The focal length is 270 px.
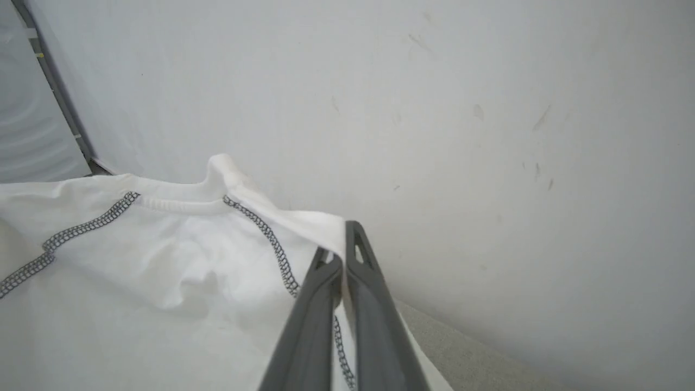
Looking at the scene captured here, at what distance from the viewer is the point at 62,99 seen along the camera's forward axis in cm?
122.7

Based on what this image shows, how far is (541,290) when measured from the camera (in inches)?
13.76

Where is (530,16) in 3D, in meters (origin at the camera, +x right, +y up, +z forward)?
(0.171, 0.164, 0.235)

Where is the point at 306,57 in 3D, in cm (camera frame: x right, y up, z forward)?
(-5.4, 20.2, 39.2)

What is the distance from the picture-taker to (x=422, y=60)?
1.005 feet

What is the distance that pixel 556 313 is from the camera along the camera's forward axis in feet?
1.15

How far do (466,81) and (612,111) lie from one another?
135 millimetres

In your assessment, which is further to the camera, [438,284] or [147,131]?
[147,131]

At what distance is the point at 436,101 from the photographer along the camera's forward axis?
1.045 feet

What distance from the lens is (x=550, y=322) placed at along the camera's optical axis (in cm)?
36.2

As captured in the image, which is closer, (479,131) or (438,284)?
(479,131)

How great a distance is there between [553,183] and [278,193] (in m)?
0.48

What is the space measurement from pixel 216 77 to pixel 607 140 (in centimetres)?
60.7

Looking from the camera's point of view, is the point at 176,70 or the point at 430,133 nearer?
the point at 430,133

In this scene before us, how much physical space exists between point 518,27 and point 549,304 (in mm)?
343

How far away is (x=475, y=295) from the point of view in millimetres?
415

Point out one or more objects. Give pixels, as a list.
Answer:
- garment [136, 271]

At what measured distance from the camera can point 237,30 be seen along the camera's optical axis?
0.44 meters
